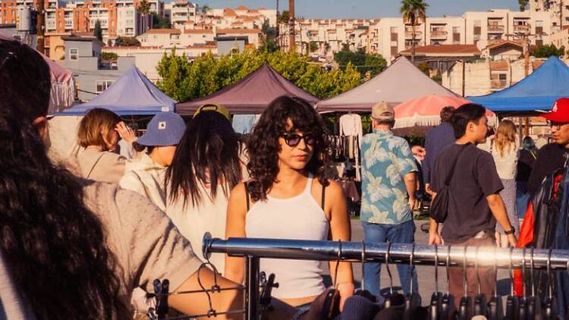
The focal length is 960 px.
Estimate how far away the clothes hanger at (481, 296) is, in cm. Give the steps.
Opposite edges: (483, 267), (477, 319)
Physical span ~ 13.5 cm
Apparent span = sqrt((483 - 477)**2 + (319 - 267)**2) = 52 px
Distance = focal length * physical span / apparent span = 960 * 13.5 / 52 = 249.2 cm
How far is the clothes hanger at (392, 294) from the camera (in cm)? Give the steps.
Opposite edges: (388, 243), (395, 305)
Physical span ~ 17.0 cm
Apparent span = sqrt((395 - 388)**2 + (305 - 243)**2) = 62 px
Distance = focal length * physical span / apparent span = 960 * 17.0 / 62 = 263.2 cm
